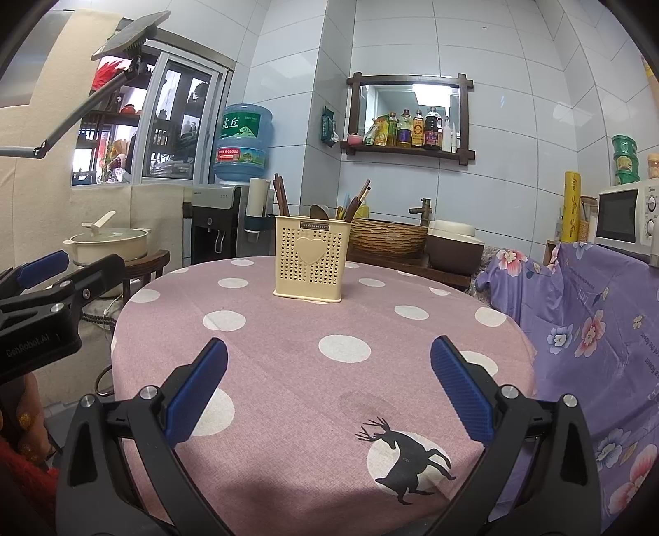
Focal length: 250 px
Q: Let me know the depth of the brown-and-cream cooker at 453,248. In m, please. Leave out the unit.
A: 0.831
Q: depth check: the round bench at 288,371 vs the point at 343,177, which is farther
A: point at 343,177
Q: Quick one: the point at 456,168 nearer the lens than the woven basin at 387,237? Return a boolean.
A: false
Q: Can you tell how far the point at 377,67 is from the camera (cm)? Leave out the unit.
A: 124.7
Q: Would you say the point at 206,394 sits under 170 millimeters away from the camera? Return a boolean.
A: true
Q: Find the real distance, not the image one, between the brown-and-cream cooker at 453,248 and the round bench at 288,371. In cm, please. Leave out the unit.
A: 77.4
